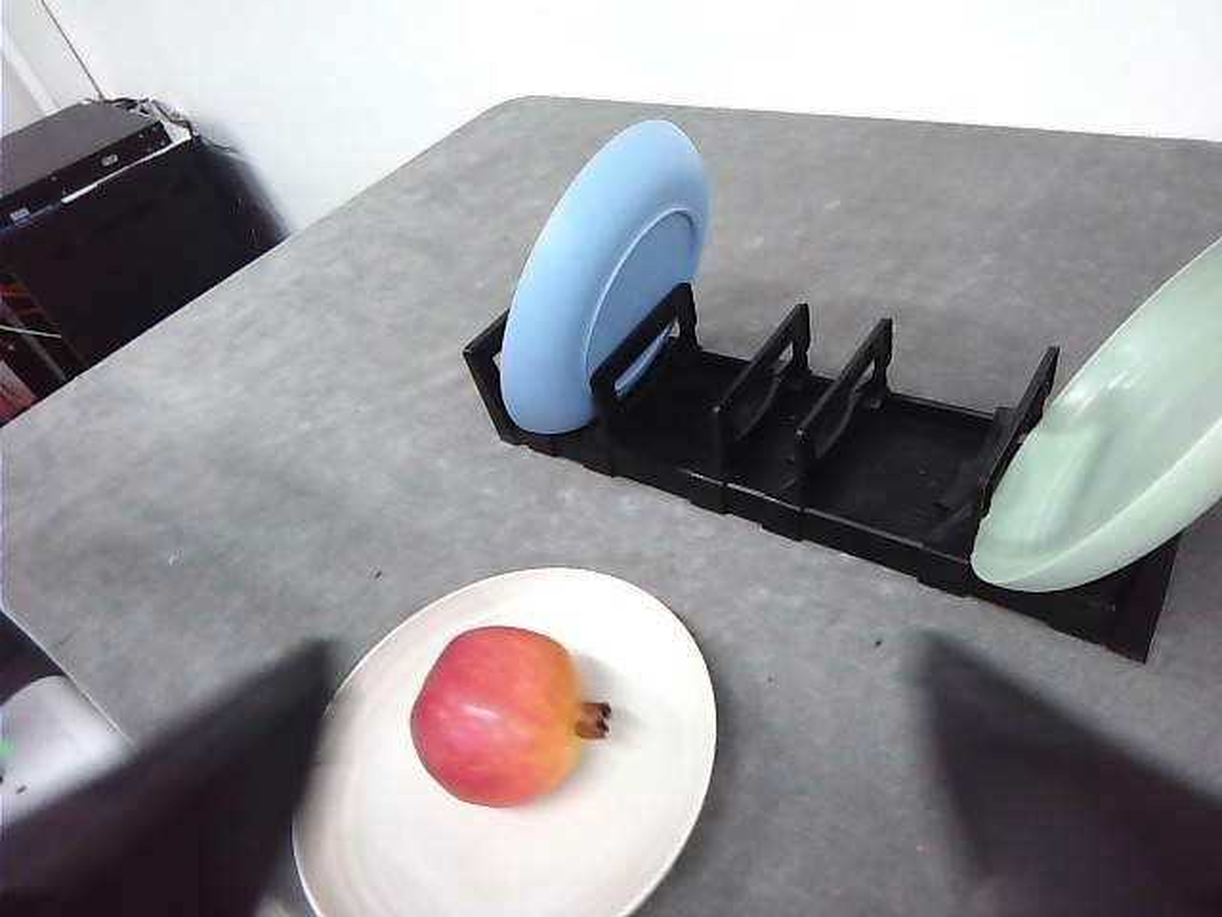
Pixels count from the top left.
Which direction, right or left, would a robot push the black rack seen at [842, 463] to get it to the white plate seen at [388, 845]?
left
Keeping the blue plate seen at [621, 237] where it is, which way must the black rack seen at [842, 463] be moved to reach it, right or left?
left
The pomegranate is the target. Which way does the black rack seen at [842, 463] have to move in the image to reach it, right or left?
left
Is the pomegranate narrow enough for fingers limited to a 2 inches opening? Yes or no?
No.
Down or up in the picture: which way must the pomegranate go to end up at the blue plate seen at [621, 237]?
up
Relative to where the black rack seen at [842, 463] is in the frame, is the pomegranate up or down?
down
